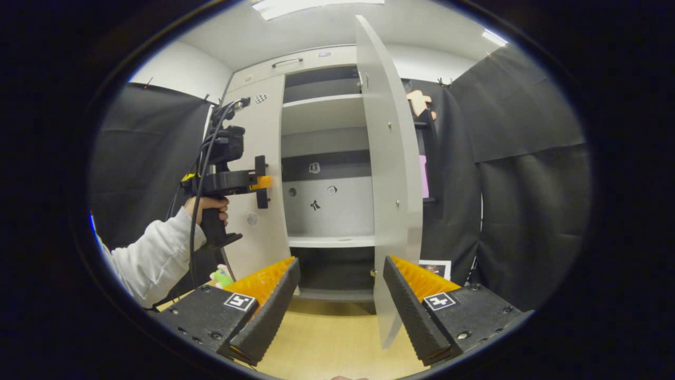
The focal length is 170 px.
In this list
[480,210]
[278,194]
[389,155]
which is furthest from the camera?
[480,210]

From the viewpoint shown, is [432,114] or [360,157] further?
[432,114]

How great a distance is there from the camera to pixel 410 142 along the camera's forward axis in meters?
0.133

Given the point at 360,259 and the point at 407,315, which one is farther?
the point at 360,259

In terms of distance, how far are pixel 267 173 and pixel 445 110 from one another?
1.145m

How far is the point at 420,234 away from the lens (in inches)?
5.33

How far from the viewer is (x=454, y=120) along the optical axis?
2.694 feet

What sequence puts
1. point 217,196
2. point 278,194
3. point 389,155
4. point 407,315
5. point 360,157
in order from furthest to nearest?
point 360,157, point 278,194, point 217,196, point 389,155, point 407,315

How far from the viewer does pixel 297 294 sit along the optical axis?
0.484 m

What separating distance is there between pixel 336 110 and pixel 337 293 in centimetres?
70.6

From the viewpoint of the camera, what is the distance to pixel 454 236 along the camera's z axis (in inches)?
33.54

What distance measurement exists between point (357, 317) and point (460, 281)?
0.928m

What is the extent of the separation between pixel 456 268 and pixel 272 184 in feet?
4.126

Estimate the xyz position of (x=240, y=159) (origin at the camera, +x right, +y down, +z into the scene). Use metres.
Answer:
(-0.285, -0.112, 0.420)

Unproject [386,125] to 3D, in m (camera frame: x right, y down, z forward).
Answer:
(0.058, -0.095, 0.186)

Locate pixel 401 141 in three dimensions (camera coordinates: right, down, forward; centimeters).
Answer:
(5.6, -5.3, 13.8)

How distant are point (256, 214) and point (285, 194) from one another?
0.290 m

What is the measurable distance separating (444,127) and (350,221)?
877 millimetres

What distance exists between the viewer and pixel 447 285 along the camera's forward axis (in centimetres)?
7.8

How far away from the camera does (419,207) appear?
0.442ft

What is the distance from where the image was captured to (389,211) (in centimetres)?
21.8

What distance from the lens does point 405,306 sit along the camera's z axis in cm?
7.8

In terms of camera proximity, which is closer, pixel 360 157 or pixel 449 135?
pixel 360 157
